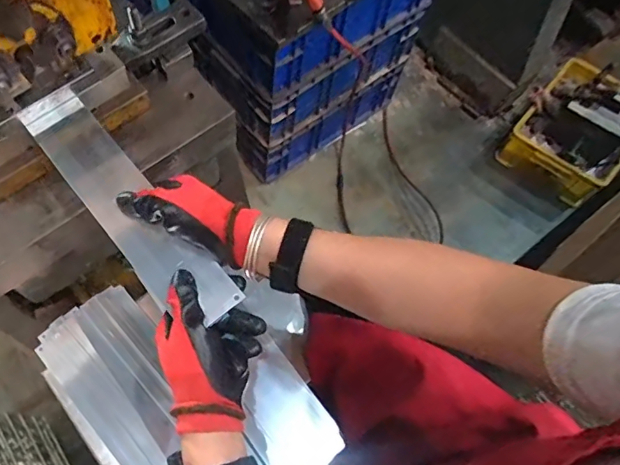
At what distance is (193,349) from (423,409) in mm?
266

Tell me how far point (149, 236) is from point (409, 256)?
9.11 inches

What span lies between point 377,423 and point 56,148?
439 millimetres

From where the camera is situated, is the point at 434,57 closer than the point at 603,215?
No

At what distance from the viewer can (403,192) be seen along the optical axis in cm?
134.2

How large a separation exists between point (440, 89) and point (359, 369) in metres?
1.146

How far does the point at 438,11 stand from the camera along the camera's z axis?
1432mm

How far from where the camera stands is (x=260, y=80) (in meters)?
0.997

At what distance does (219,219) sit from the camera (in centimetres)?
40.7

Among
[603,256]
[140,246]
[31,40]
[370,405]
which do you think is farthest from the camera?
[603,256]

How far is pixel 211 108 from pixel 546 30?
3.746 ft

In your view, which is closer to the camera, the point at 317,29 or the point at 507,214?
the point at 317,29

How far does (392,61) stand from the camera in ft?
4.238

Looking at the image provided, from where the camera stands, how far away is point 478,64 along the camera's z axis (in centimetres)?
142.6

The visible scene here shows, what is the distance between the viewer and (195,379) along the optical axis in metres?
0.368

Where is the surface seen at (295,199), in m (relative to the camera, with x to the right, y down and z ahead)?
(-0.047, -0.085, 1.311)

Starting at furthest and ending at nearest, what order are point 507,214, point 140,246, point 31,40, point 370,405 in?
1. point 507,214
2. point 370,405
3. point 140,246
4. point 31,40

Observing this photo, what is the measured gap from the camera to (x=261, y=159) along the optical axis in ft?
4.113

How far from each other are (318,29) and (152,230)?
63.8cm

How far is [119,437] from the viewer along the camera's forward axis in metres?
0.535

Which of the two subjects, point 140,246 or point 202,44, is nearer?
point 140,246

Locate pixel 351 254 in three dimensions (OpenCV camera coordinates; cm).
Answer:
(3.2, 1.9, 40.9)

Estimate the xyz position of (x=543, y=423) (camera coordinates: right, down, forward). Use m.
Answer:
(0.215, 0.181, 0.480)
